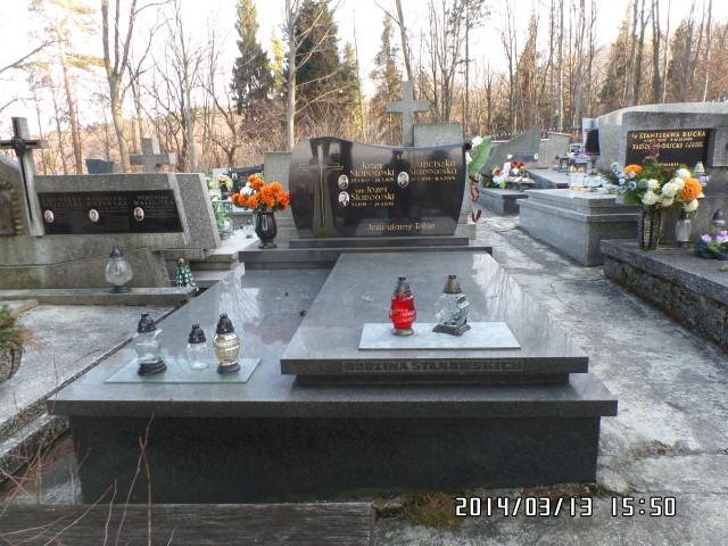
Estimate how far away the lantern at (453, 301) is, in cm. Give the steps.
Endpoints: (456, 275), (448, 334)
True span ≈ 24.2 cm
Span in pixels = √((456 - 448)² + (334 - 275)²) = 60 px
Focal length ≈ 480 px
Depth = focal length × true span / span in pixels = 480 × 24.2 / 60 = 193.6 cm
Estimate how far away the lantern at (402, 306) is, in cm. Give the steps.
Endpoints: (403, 276), (402, 335)
True span ≈ 25.0 cm
Span in pixels = √((403 - 402)² + (335 - 276)²) = 59 px
Depth = focal length × true span / span in pixels = 480 × 25.0 / 59 = 203.4 cm
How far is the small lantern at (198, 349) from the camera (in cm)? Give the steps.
Endpoints: (194, 324), (200, 369)
True span ≈ 19.0 cm
Span in pixels = √((200 - 194)² + (369 - 324)²) = 45 px
Depth = focal length × true span / span in pixels = 480 × 19.0 / 45 = 202.7 cm
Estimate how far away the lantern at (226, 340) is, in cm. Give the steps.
Endpoints: (226, 313), (226, 373)
True span ≈ 24.3 cm
Span in pixels = 373 - 313 = 60 px
Depth = focal length × true span / span in pixels = 480 × 24.3 / 60 = 194.4 cm
